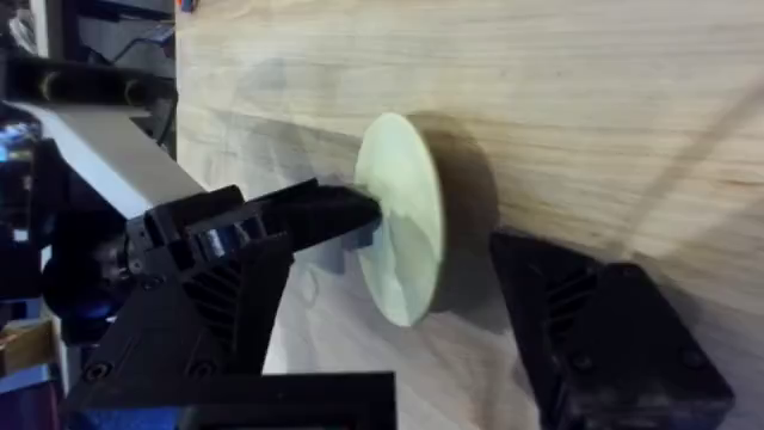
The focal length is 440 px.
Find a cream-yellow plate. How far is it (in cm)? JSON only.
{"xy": [396, 172], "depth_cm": 23.5}
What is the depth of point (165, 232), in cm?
23.6
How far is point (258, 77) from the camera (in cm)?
40.1
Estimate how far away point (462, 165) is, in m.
0.225
